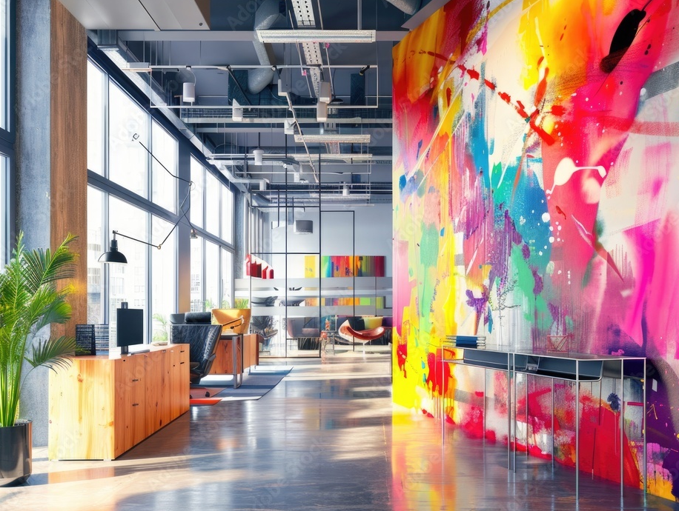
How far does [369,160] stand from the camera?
12.5 metres

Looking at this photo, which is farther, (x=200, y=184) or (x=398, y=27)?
(x=200, y=184)

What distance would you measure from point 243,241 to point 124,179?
804 centimetres

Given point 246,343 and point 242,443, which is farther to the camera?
point 246,343

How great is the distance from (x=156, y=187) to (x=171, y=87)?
1557 millimetres

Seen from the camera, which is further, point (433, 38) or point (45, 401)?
point (433, 38)

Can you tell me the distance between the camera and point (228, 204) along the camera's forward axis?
15481 millimetres

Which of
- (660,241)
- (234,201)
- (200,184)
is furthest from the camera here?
(234,201)

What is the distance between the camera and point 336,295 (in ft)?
50.7

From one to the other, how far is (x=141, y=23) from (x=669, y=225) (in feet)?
16.7

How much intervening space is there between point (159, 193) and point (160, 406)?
16.1 feet

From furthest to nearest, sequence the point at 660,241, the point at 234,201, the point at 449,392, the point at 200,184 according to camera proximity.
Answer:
the point at 234,201 → the point at 200,184 → the point at 449,392 → the point at 660,241

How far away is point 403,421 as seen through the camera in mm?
6197

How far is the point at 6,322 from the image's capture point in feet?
13.7

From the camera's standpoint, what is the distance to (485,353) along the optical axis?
506 centimetres

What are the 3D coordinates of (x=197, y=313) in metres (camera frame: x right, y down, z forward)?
(-2.06, 0.84, 8.92)

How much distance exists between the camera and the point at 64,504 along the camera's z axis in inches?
145

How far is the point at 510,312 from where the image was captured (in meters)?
5.25

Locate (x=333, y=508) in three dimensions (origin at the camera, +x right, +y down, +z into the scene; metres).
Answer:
(-0.04, 1.48, 3.56)

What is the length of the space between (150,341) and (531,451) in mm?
6431

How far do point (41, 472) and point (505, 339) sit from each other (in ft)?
12.4

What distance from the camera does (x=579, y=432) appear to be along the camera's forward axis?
14.4ft

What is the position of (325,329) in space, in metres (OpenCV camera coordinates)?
(-0.35, 1.90, 15.77)
